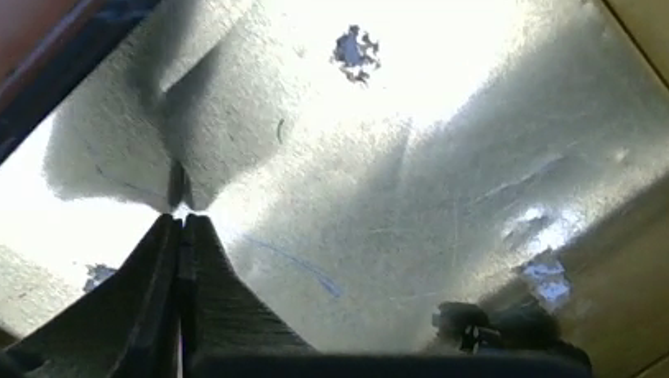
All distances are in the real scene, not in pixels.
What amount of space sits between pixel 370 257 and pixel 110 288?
0.084 metres

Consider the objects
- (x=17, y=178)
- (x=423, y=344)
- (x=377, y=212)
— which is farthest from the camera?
(x=423, y=344)

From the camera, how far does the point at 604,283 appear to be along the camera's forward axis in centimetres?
18.9

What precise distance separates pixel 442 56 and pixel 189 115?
2.12 inches

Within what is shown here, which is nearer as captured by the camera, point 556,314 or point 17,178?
point 17,178

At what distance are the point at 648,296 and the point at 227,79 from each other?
0.122 metres

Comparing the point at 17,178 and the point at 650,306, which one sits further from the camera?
the point at 650,306

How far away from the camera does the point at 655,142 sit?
0.172 metres

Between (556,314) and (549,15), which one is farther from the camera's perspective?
(556,314)

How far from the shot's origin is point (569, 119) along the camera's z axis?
0.165m

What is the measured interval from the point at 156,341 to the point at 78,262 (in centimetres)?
8.4

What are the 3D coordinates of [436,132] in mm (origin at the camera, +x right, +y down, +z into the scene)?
(21, -13, 159)

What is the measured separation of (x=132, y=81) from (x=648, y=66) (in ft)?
0.359

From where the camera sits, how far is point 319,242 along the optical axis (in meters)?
0.167

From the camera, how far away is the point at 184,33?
13.5 cm

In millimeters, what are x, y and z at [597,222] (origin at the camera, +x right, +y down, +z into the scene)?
(61, 7, 180)

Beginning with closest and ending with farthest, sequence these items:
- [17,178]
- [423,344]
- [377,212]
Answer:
[17,178], [377,212], [423,344]

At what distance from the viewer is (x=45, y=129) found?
5.43 inches

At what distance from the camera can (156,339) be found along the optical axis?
0.084 m

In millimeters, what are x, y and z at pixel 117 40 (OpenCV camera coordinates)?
(-25, -17, 79)

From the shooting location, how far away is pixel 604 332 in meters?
0.197

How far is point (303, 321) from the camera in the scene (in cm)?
17.7
